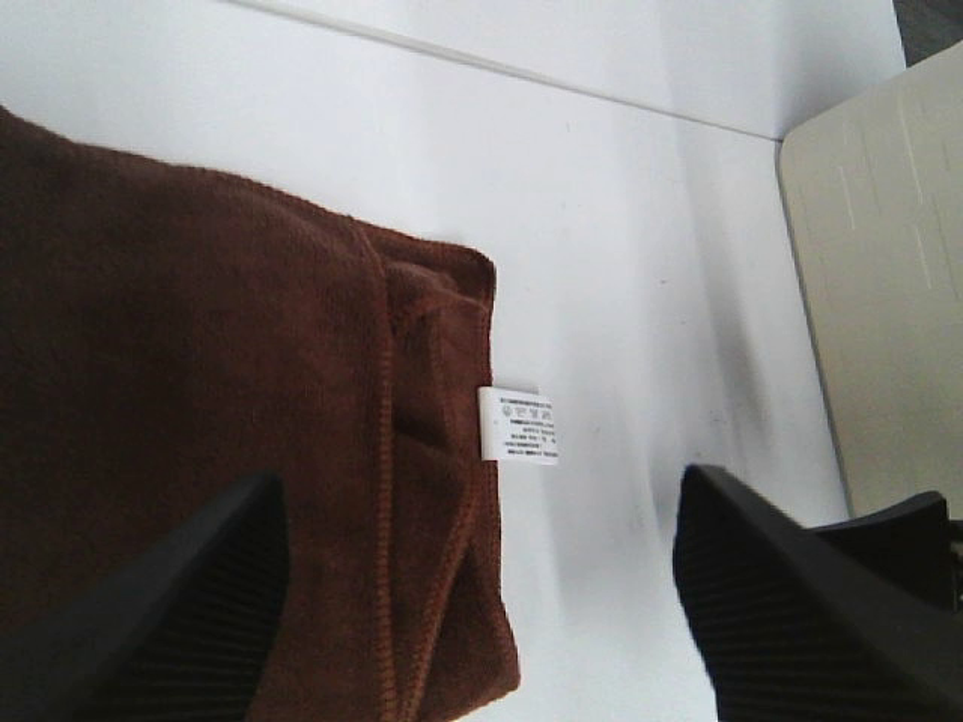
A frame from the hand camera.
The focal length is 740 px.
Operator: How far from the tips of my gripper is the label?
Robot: 14.0 centimeters.
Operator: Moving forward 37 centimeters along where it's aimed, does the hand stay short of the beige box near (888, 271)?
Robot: No.
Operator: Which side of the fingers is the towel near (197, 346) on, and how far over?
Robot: Left: 7.3 centimeters.
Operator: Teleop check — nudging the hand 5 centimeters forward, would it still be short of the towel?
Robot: Yes.
